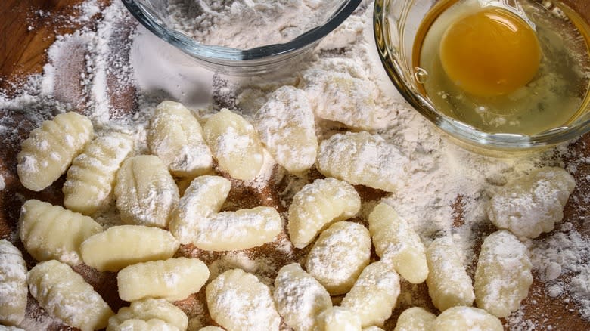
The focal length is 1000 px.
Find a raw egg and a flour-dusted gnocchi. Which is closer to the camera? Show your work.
Raw egg: pixel (490, 52), depth ≈ 39.0 cm
Flour-dusted gnocchi: pixel (127, 247), depth ≈ 35.0 cm
Depths: 35.0 < 39.0
Answer: flour-dusted gnocchi
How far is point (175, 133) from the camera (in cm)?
37.1
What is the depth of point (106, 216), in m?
0.375
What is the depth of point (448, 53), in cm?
39.3
